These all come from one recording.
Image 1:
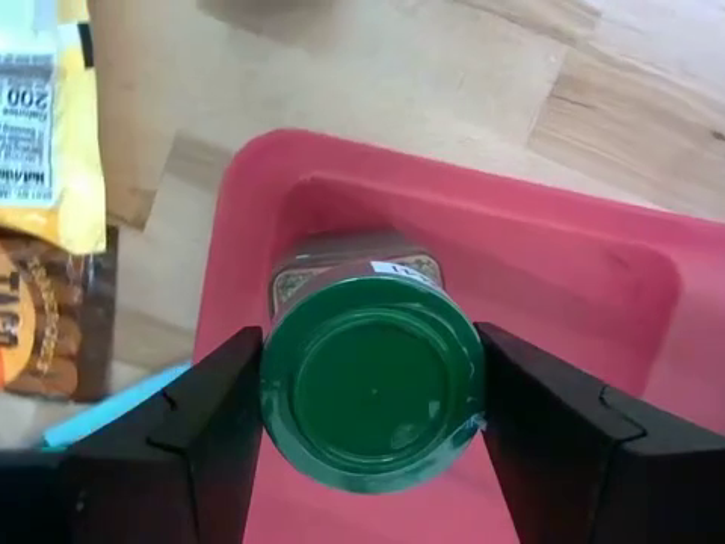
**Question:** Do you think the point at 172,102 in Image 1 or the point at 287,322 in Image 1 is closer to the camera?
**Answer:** The point at 287,322 in Image 1.

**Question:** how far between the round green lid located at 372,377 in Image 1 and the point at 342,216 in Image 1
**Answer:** Roughly 11.2 cm.

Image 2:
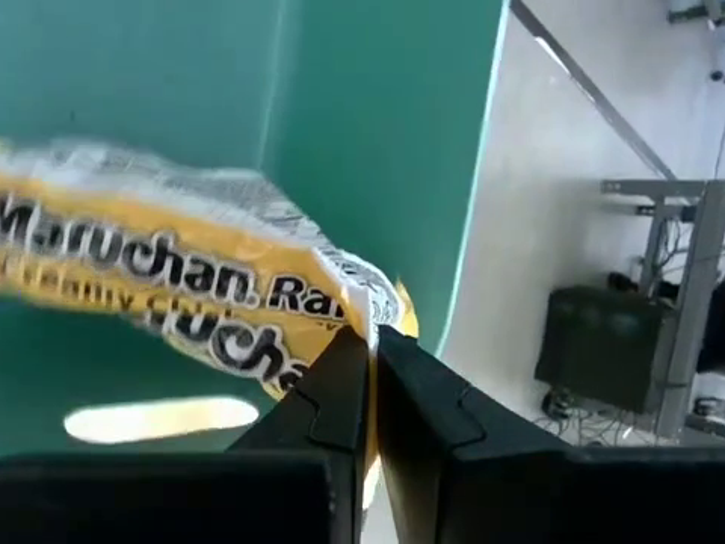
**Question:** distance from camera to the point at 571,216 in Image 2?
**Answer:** Roughly 234.9 cm.

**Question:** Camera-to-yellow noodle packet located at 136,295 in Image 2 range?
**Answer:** Roughly 10.0 cm.

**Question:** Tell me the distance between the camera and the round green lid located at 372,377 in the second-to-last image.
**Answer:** Roughly 9.3 cm.

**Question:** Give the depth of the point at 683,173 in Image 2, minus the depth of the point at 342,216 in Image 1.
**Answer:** 312.0 cm.

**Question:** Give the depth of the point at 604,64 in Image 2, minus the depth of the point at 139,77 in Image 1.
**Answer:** 218.4 cm.

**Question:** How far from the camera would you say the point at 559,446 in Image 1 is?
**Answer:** Roughly 7.8 cm.

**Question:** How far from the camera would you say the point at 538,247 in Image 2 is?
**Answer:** Roughly 218.6 cm.

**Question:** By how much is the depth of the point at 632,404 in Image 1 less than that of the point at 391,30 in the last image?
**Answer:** 13.6 cm.

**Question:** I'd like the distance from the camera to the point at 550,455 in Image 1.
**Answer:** Roughly 8.1 cm.

